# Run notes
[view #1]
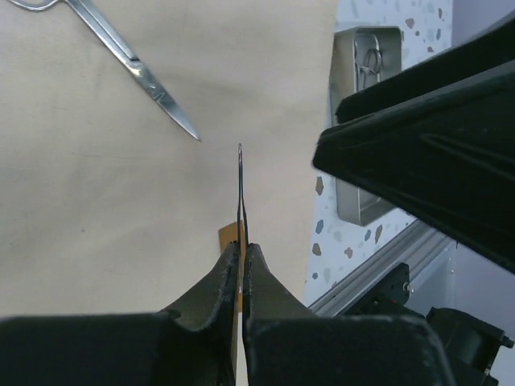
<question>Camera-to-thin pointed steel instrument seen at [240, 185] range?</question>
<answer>25.1 cm</answer>
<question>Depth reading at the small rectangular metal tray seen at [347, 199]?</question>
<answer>34.1 cm</answer>
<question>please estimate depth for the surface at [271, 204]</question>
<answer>28.5 cm</answer>
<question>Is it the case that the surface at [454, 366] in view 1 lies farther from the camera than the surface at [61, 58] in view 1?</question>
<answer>Yes</answer>
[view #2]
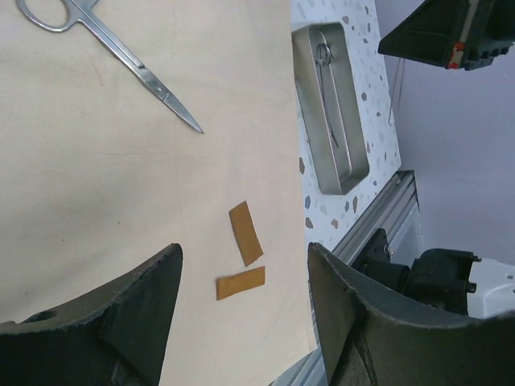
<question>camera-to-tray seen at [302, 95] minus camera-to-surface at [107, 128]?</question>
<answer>15.9 cm</answer>
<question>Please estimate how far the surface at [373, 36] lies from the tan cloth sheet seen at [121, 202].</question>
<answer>49.6 cm</answer>
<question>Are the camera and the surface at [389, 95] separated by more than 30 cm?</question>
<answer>Yes</answer>
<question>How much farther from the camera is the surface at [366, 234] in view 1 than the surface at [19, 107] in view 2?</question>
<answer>23.4 cm</answer>
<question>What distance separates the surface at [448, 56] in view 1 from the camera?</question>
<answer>13.1 cm</answer>
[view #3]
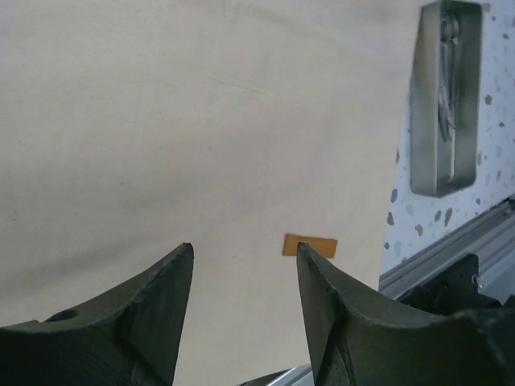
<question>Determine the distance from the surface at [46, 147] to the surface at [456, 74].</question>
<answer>42.1 cm</answer>
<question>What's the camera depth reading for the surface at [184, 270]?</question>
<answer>12.9 cm</answer>
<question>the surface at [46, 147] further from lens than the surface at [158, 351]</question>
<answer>Yes</answer>
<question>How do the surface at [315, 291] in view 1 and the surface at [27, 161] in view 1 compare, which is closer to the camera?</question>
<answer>The surface at [27, 161] in view 1</answer>
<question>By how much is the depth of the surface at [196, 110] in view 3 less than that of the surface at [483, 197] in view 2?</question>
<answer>38.6 cm</answer>
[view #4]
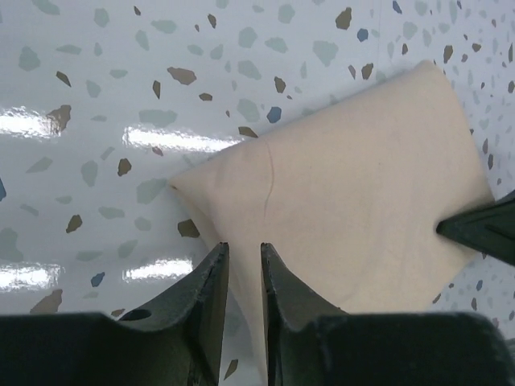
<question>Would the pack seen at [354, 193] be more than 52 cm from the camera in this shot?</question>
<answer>No</answer>
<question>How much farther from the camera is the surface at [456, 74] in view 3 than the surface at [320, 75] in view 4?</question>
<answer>8.6 cm</answer>
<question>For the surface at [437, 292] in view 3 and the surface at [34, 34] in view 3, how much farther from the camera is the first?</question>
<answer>23.9 cm</answer>
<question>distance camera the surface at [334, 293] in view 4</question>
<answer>22.3 cm</answer>
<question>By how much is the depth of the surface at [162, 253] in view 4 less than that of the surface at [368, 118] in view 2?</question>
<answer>27.7 cm</answer>
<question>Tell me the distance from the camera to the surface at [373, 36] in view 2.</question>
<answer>51.9 cm</answer>
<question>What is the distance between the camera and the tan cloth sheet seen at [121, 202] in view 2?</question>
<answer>21.2 cm</answer>
